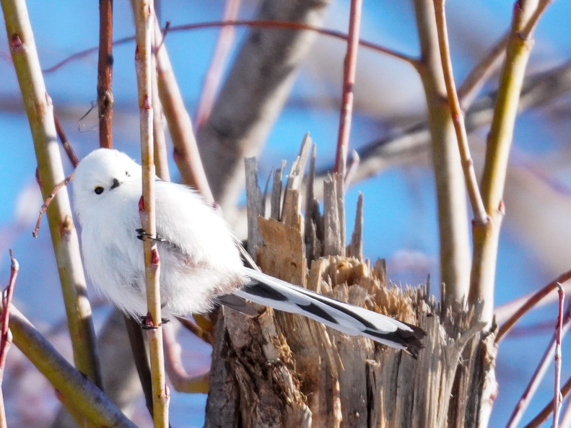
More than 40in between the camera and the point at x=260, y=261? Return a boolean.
false
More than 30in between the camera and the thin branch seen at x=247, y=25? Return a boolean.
false
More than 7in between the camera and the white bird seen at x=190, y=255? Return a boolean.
true
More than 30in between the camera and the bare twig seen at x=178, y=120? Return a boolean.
false
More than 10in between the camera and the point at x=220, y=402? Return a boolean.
true
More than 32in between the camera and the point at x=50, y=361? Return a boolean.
false
